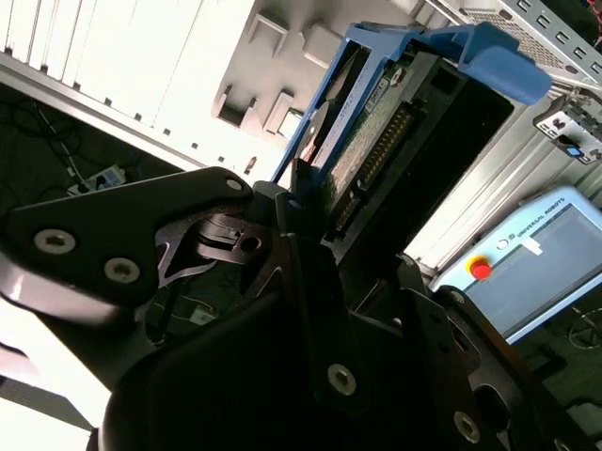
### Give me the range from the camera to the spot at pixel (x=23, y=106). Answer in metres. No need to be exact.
The depth is 1.27 metres.

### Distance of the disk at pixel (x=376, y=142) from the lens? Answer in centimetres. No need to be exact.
Close to 11 centimetres.

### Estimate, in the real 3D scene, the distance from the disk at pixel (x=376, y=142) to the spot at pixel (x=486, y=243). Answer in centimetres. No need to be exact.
Around 53 centimetres.

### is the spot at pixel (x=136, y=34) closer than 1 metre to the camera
Yes

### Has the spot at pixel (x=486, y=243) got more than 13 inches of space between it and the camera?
Yes

